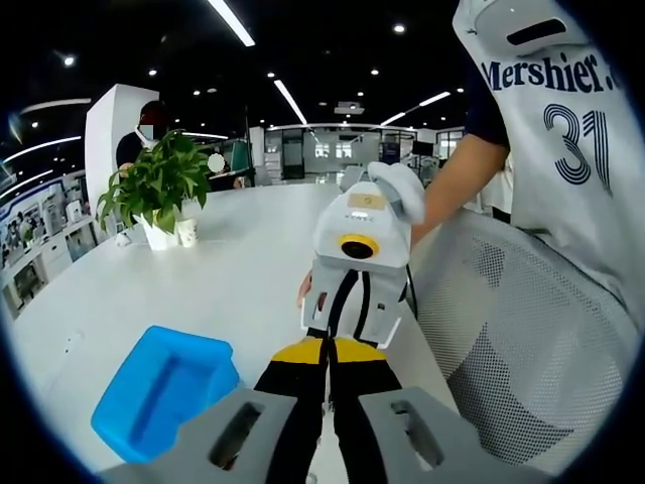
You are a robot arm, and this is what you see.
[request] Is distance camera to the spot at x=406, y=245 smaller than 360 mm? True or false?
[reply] true
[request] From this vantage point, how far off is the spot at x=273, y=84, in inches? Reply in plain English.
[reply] Seen from the camera, the spot at x=273, y=84 lies at a depth of 124.9 in.
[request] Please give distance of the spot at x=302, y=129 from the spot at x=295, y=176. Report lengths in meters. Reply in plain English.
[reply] A straight line from the spot at x=302, y=129 to the spot at x=295, y=176 would be 1.226 m long.
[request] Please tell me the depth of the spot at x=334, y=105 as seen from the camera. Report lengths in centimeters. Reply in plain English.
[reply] In camera coordinates, the spot at x=334, y=105 has a depth of 440.4 cm.
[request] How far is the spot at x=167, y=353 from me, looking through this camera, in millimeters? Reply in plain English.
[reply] The spot at x=167, y=353 has a depth from the camera of 184 mm.
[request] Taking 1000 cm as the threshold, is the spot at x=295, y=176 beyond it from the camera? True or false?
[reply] false
